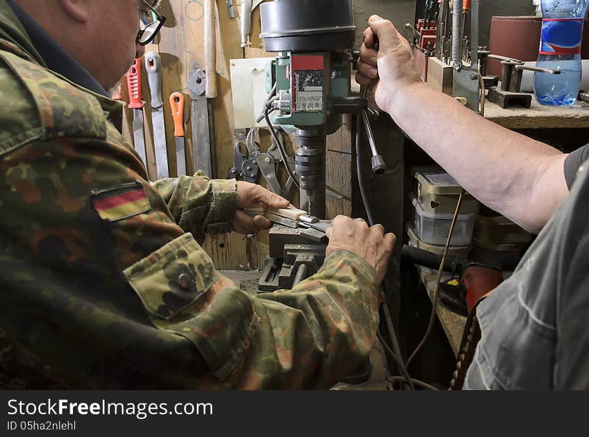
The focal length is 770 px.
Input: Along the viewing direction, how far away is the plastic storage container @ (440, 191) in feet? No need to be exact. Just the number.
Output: 5
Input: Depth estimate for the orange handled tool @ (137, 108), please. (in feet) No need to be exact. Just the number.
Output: 6
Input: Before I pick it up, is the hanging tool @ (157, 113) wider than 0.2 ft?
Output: no
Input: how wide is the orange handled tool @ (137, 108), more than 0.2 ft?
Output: no
